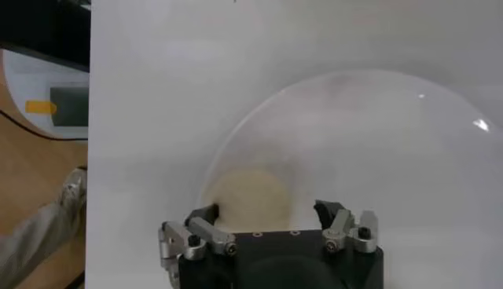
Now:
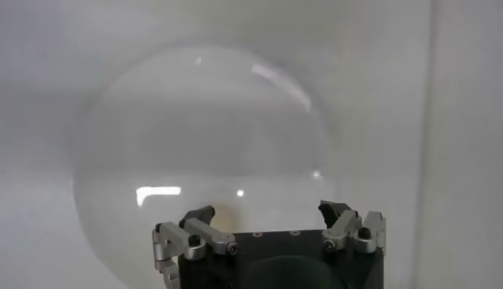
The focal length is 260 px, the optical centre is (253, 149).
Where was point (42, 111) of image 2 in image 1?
[157, 169]
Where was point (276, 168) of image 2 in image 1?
[438, 224]
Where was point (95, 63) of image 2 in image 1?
[208, 109]
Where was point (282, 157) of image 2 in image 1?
[446, 209]
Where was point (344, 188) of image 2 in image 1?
out of view
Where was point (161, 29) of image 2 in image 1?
[278, 60]
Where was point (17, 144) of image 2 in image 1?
[135, 207]
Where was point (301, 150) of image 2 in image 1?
[474, 198]
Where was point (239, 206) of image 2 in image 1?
[390, 276]
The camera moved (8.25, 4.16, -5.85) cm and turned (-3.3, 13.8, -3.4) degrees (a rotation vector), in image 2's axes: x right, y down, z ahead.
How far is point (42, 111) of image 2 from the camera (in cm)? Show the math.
In image 1: (157, 169)
Lens distortion: small
Corrected for the turn = (157, 169) rotated by (3.3, -13.8, 3.4) degrees = (77, 147)
Disparity in y = 147 − 111 = 36 px
Pixels from centre = 147 − 149 = -2 px
Depth = (focal length × move down − pixels from centre × move ahead) / disparity = (260 × 4.16 − (-2) × (-5.85)) / 36 = (1081.6 − 11.7) / 36 = 1069.9 / 36 = 29.7 cm
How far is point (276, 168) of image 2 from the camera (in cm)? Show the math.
In image 1: (438, 224)
Lens distortion: small
Corrected for the turn = (438, 224) rotated by (3.3, -13.8, 3.4) degrees = (351, 208)
Disparity in x = 351 − 276 = 75 px
Pixels from centre = 351 − 253 = 98 px
Depth = (focal length × move right − pixels from centre × move ahead) / disparity = (260 × 8.25 − 98 × (-5.85)) / 75 = (2145 − (-573.3)) / 75 = 2718.3 / 75 = 36.2 cm
